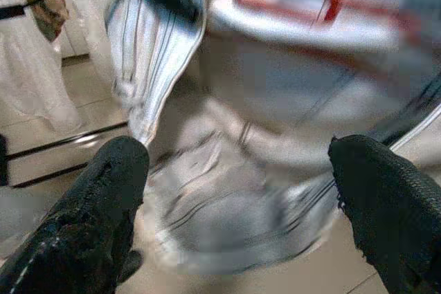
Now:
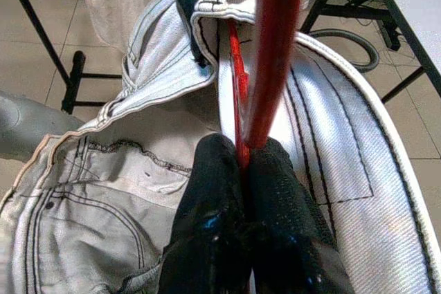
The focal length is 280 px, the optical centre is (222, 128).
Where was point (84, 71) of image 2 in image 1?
[8, 153]
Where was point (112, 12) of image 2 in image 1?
[23, 80]
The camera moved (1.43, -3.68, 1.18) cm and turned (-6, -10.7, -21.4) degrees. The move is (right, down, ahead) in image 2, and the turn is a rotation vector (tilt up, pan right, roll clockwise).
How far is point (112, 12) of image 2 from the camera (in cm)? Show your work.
In image 1: (23, 80)
Lens distortion: small
Corrected for the turn = (23, 80) rotated by (6, 10.7, 21.4) degrees = (120, 0)
Parallax in y = 0 - 12 = -12 px
Pixels from centre = 0 - 128 = -128 px
Depth = (focal length · move down - pixels from centre · move ahead) / parallax = (280 · (-3.68) - (-128) · 1.18) / (-12) = (-1030.4 - (-151.04)) / (-12) = -879.36 / (-12) = 73.3 cm
